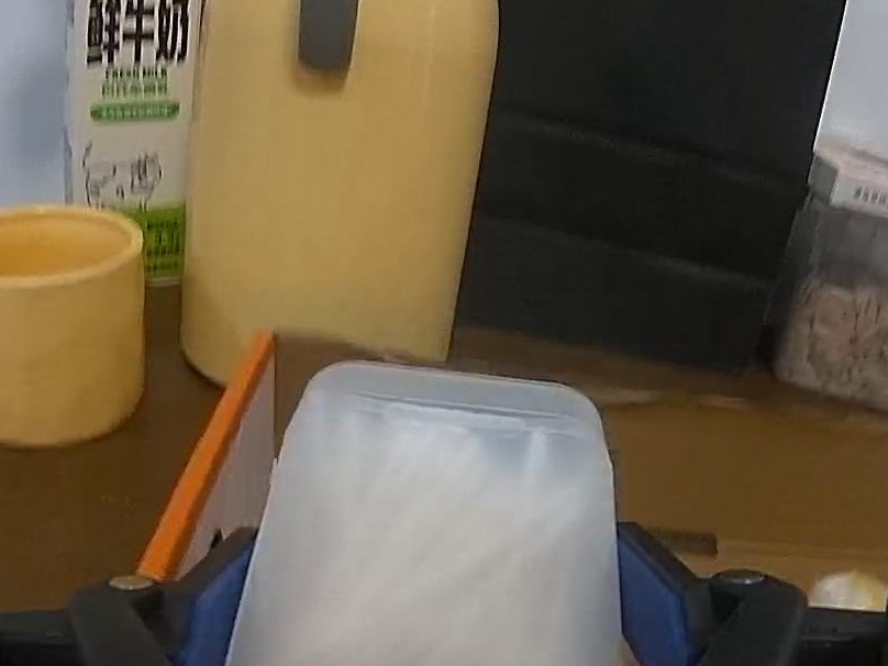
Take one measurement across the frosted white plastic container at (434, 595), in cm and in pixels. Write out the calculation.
Physical span ≈ 5.4 cm
Edge pixels: (250, 570), (616, 580)
Span in pixels = sqrt((616 - 250)^2 + (580 - 570)^2) = 366 px
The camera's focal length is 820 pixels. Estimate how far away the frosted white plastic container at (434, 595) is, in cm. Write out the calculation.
Depth = focal length * physical span / span in pixels = 820 * 5.4 / 366 = 12.1 cm
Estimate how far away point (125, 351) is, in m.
0.334
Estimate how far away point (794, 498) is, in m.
0.316
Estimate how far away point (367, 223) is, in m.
0.345
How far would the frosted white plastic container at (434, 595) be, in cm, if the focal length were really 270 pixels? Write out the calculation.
Depth = focal length * physical span / span in pixels = 270 * 5.4 / 366 = 4.0 cm
